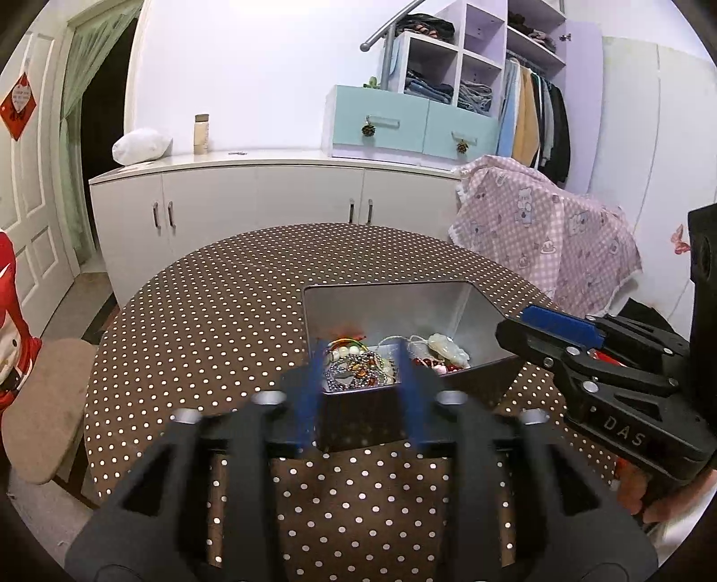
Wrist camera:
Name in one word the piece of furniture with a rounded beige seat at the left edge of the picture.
chair
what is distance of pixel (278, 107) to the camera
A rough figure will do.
43 inches
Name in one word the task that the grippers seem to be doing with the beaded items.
sorting
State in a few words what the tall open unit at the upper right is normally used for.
storing clothes
